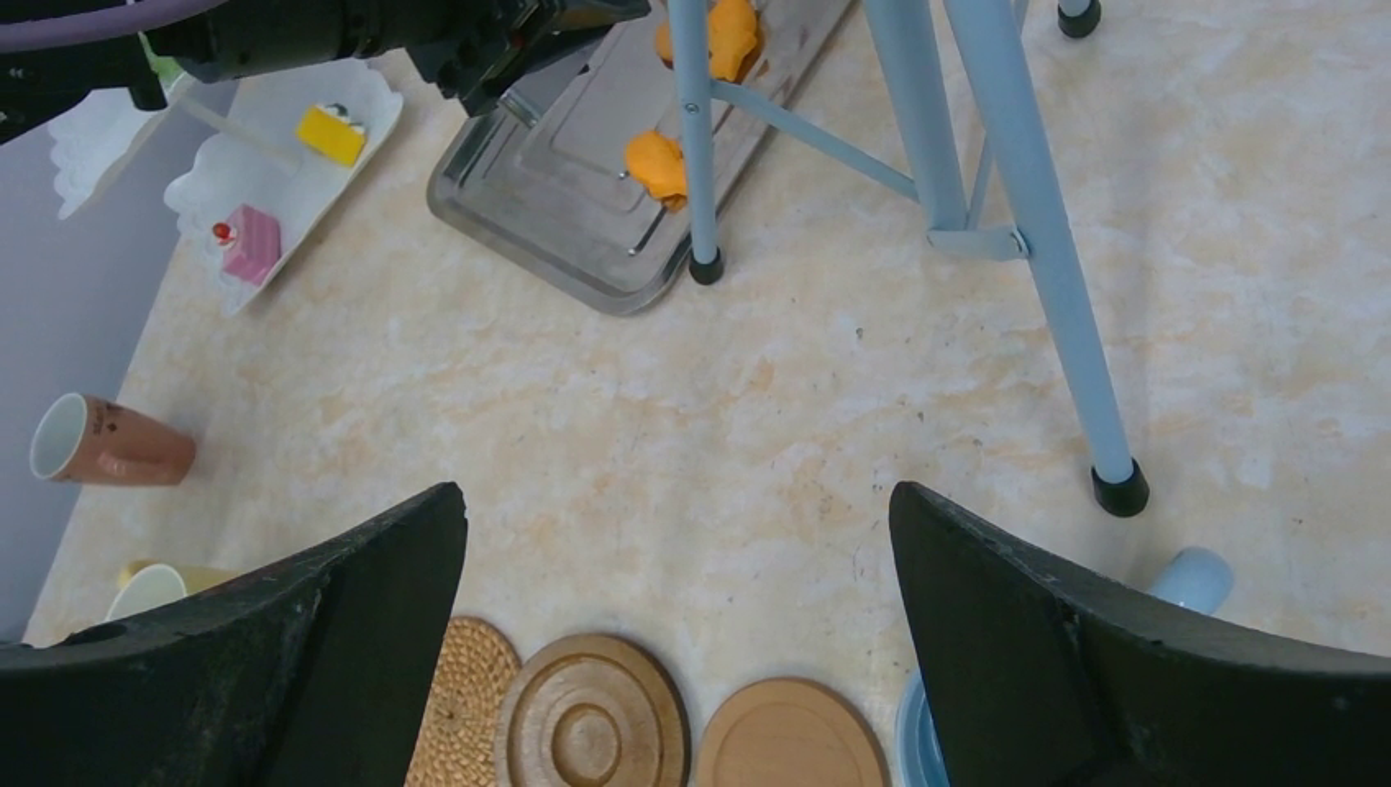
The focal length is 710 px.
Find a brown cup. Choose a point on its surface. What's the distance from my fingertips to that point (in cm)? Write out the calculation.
Where the fingertips would meet: pixel (677, 496), depth ≈ 14.9 cm
Brown cup: pixel (99, 443), depth ≈ 53.2 cm
Ahead = object depth − fingertip depth = 53.2 − 14.9 = 38.3 cm
Right of the fingertips ≈ -44.9 cm
Down from the fingertips ≈ 1.4 cm
Distance = √(ahead² + right² + down²) = √(38.3² + (-44.9)² + 1.4²) = 59.0 cm
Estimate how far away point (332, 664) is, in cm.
9.1
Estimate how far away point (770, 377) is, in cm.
39.0
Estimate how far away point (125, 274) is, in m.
0.74
